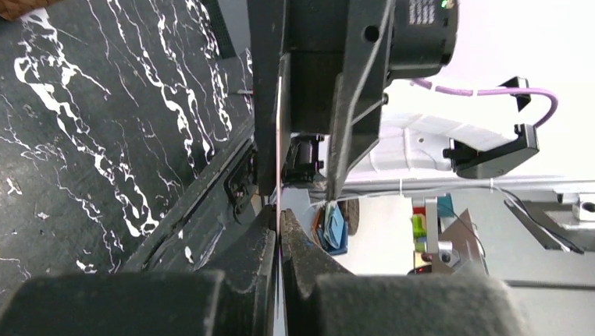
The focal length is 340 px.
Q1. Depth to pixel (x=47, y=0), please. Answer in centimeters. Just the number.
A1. 23.8

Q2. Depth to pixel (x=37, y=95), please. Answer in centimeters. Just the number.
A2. 27.7

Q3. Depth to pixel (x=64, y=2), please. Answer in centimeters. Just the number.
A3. 30.6

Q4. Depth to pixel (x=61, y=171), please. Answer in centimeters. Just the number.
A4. 29.3

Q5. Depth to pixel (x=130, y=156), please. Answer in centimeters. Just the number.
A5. 36.9

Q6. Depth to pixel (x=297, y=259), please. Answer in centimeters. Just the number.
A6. 8.6

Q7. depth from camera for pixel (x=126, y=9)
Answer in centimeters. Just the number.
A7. 37.7

